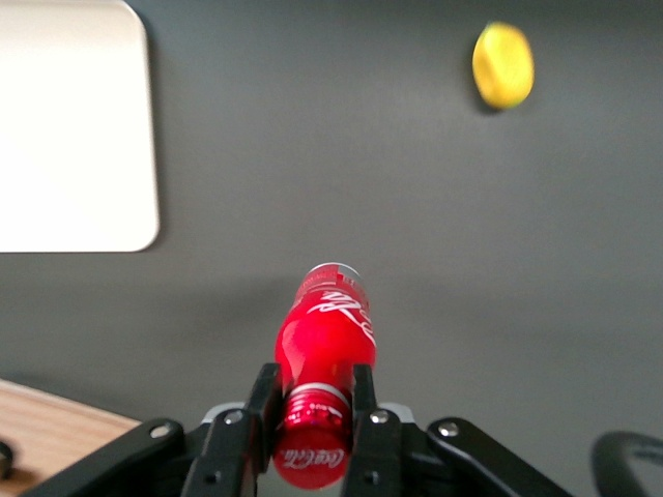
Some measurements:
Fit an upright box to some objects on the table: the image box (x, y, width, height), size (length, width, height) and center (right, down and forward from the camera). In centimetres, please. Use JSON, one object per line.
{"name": "yellow lemon", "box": [472, 22, 63, 87], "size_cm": [8.4, 5.4, 4.5], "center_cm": [18.1, -19.4, 42.5]}

